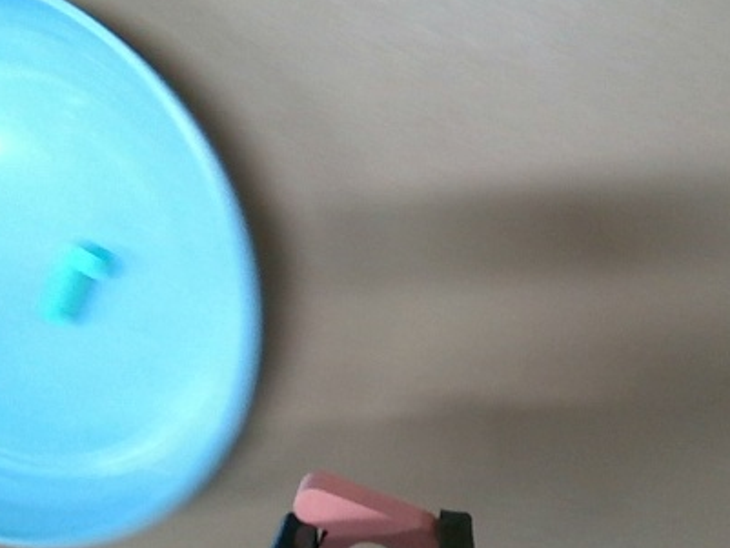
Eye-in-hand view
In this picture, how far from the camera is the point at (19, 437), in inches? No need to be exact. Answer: about 11in
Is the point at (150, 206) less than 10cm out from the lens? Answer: nope
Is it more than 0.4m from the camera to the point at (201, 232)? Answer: nope
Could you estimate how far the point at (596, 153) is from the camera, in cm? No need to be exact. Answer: about 21cm
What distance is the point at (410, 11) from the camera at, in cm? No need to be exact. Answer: about 21cm
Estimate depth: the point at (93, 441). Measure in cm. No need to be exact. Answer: about 27cm
